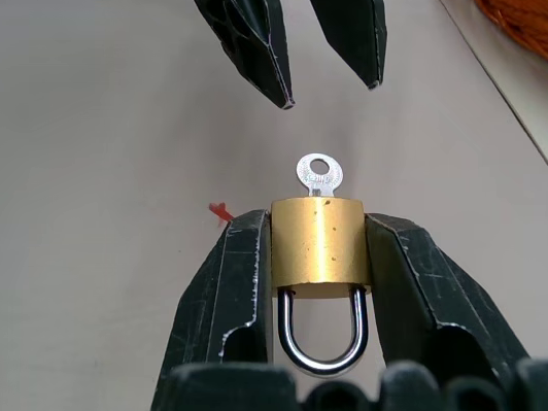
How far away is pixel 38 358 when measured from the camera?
13.8 centimetres

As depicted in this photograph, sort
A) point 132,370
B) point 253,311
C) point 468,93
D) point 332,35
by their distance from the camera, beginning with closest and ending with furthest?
point 253,311 < point 132,370 < point 332,35 < point 468,93

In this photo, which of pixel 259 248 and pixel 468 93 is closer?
pixel 259 248

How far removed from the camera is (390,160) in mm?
226

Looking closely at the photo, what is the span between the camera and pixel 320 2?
16.3 centimetres

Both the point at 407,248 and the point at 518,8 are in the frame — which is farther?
the point at 518,8

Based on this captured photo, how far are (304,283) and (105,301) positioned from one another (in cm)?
9.5

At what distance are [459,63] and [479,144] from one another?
0.07 metres

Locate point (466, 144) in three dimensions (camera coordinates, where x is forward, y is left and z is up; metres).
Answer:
(0.247, -0.119, 0.038)

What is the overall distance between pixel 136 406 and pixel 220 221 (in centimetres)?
7.8

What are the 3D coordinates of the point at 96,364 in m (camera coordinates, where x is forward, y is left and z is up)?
(0.141, 0.061, -0.054)

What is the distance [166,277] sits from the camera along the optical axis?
162 millimetres

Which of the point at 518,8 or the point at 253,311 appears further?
the point at 518,8

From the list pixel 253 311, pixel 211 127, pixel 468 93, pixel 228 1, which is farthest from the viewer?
pixel 468 93

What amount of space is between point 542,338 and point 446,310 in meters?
0.17

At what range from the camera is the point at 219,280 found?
71mm

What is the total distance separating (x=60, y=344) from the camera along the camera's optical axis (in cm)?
14.1

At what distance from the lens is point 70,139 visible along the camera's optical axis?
0.597 ft

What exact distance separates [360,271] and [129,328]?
9.7 cm

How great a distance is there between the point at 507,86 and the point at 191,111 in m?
0.22

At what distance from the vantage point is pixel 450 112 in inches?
10.16

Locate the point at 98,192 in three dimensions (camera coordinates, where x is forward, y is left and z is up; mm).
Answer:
(173, 73, 6)

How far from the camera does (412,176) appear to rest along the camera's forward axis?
22.3 centimetres
